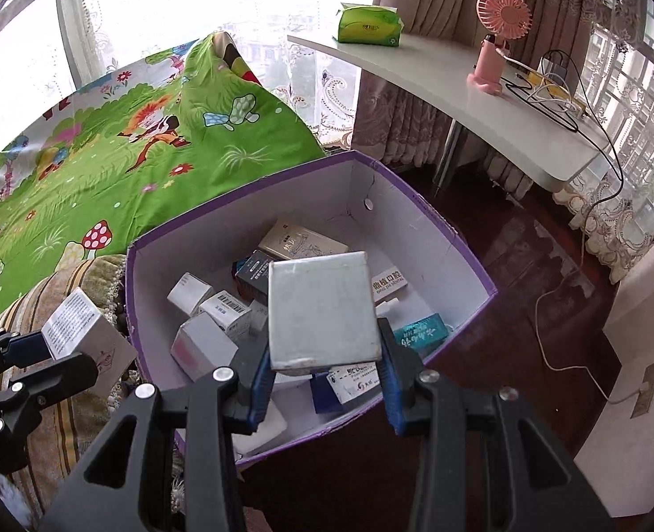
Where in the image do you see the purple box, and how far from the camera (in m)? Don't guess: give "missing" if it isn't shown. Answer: [147, 247], 0.251 m
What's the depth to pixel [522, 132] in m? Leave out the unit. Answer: 0.234
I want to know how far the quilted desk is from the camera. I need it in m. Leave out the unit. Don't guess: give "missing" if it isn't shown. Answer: missing
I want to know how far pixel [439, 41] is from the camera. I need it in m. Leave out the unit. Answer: 0.563
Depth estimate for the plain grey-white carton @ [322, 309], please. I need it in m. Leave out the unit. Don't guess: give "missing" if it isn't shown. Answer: 0.098
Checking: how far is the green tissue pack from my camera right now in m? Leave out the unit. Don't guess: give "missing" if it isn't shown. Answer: 0.374
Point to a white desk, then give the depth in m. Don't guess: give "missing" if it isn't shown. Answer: [479, 105], 0.262 m
